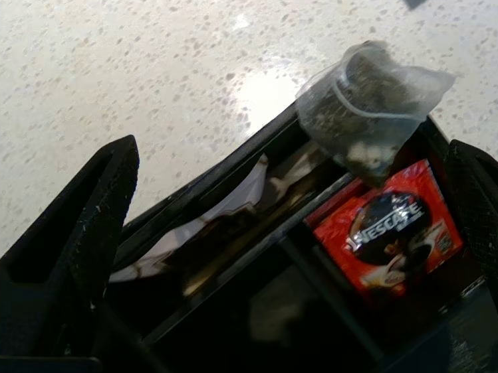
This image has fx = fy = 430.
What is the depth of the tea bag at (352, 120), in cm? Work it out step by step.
True span ≈ 4.3 cm
Edge pixels: (328, 154), (395, 61)
Apparent span = sqrt((395 - 328)^2 + (154 - 61)^2) = 115 px
Distance = focal length * true span / apparent span = 430 * 4.3 / 115 = 16.1 cm
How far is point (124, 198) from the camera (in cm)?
11.5
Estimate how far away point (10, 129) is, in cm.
29.7
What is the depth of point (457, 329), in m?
0.266
